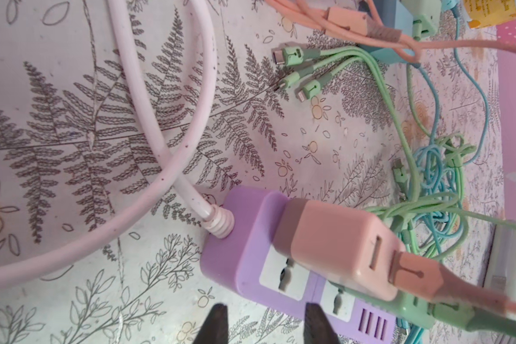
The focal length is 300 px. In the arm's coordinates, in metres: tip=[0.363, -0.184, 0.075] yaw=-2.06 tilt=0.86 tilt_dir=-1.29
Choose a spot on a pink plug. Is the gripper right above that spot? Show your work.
Pink plug: at (338, 243)
Where the gripper would land: (177, 272)
Error right in the picture ≈ 0.036 m
Error up in the picture ≈ 0.018 m
Picture right, in the arm's axes = (cos(yaw), sin(yaw)) = (cos(-2.06), sin(-2.06)) = (-0.470, -0.883)
Picture up, in the arm's axes = (-sin(yaw), cos(yaw)) = (0.883, -0.470)
Move = error right · picture right + error up · picture up = 0.036 · (-0.470, -0.883) + 0.018 · (0.883, -0.470) = (-0.001, -0.040) m
Target = tip + move = (0.363, -0.184) + (-0.001, -0.040) = (0.362, -0.224) m
Distance to move = √((-0.001)² + (-0.040)²) = 0.040 m
Lined up (within 0.02 m)? 0.040 ≥ 0.02, so no
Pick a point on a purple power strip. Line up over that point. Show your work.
Purple power strip: at (246, 253)
Where the gripper would land: (177, 272)
Error right in the picture ≈ 0.018 m
Error up in the picture ≈ 0.011 m
Picture right, in the arm's axes = (cos(yaw), sin(yaw)) = (cos(-2.06), sin(-2.06)) = (-0.470, -0.883)
Picture up, in the arm's axes = (-sin(yaw), cos(yaw)) = (0.883, -0.470)
Move = error right · picture right + error up · picture up = 0.018 · (-0.470, -0.883) + 0.011 · (0.883, -0.470) = (0.001, -0.021) m
Target = tip + move = (0.363, -0.184) + (0.001, -0.021) = (0.364, -0.205) m
Distance to move = √(0.001² + (-0.021)²) = 0.021 m
Lined up before the move (within 0.02 m)? 0.021 ≥ 0.02, so no
